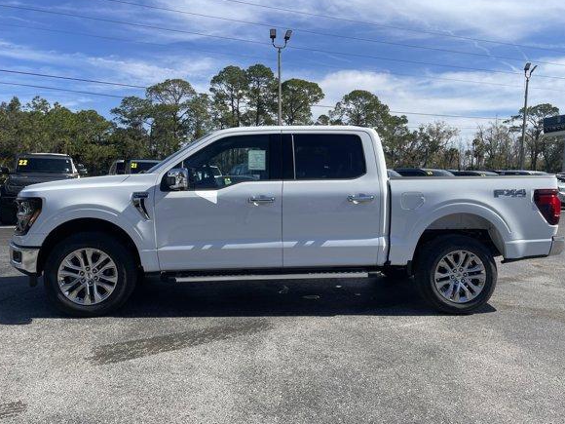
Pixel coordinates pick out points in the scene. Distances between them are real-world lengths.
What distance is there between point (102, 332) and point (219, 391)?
5.77 feet

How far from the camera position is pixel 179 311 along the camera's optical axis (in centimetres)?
558

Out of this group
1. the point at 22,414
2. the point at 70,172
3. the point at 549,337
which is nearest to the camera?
the point at 22,414

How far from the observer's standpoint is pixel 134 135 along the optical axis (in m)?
61.8

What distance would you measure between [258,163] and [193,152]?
701 millimetres

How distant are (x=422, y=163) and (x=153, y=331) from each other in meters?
65.4

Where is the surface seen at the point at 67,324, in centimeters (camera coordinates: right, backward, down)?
(-219, -510, 114)

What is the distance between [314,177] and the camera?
5356 millimetres

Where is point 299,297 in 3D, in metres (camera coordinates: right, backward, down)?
(0.21, -6.18, 1.06)

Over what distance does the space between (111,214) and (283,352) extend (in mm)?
2248

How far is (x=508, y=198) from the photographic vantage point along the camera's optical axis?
5455 mm

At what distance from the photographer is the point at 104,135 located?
218 feet

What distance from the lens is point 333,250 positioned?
530 centimetres

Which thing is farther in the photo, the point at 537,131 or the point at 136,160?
the point at 537,131

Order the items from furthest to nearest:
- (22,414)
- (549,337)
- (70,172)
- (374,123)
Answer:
(374,123), (70,172), (549,337), (22,414)

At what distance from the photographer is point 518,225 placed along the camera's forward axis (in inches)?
216

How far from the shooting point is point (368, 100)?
56.2 metres

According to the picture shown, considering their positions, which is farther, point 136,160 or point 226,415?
point 136,160

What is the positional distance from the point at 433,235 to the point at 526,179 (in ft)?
3.84

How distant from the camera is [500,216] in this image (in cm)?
545

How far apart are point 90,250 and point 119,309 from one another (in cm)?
76

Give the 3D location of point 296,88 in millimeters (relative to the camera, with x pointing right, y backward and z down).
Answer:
(1512, -53444, -13264)
